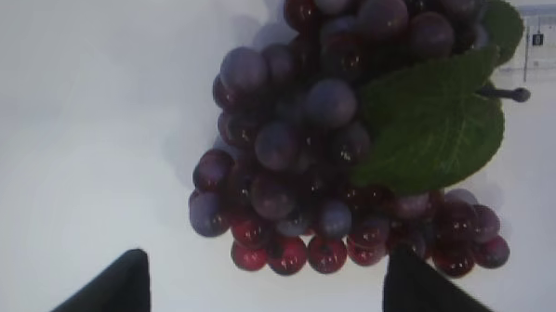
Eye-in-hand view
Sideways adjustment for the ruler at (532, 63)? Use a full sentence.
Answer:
The side-to-side move that centers the gripper on the ruler at (532, 63) is 13.0 cm to the right.
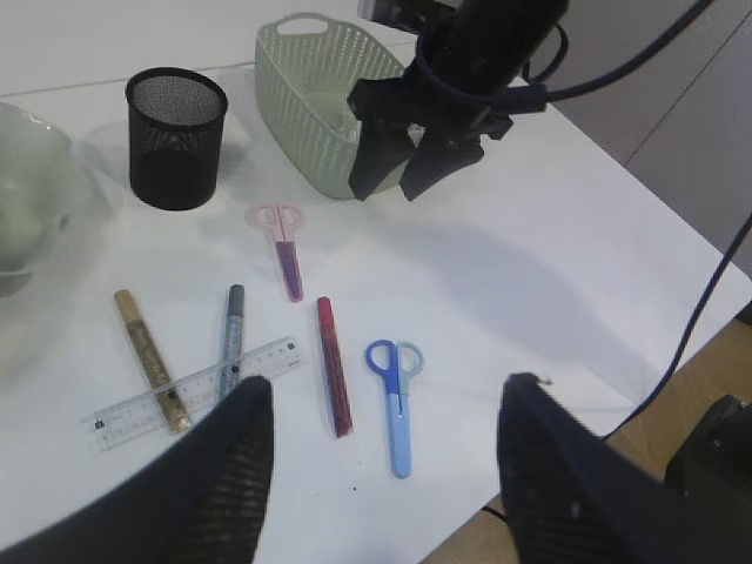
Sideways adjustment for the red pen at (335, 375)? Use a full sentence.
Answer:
The side-to-side move that centers the gripper on the red pen at (335, 375) is 3.9 cm to the left.
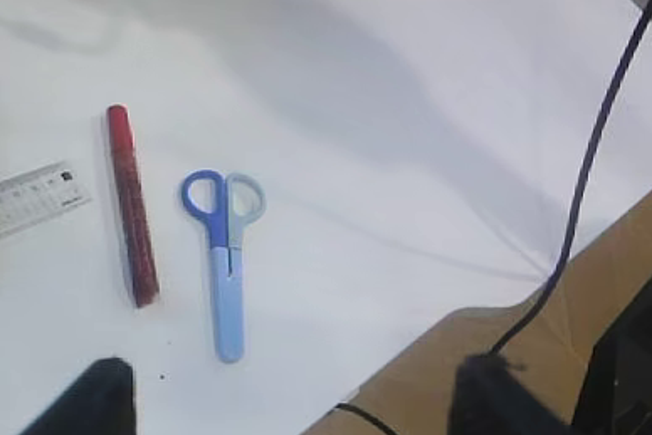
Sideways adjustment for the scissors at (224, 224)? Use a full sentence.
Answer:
The side-to-side move that centers the gripper on the scissors at (224, 224) is 3.8 cm to the left.
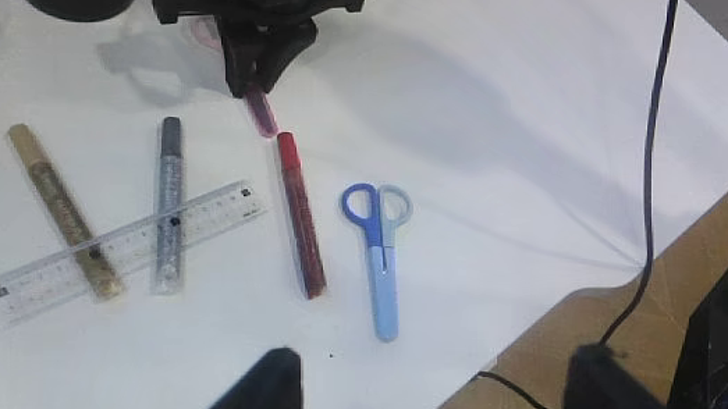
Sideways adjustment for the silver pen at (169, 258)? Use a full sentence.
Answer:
The side-to-side move that centers the gripper on the silver pen at (169, 258) is 15.9 cm to the left.
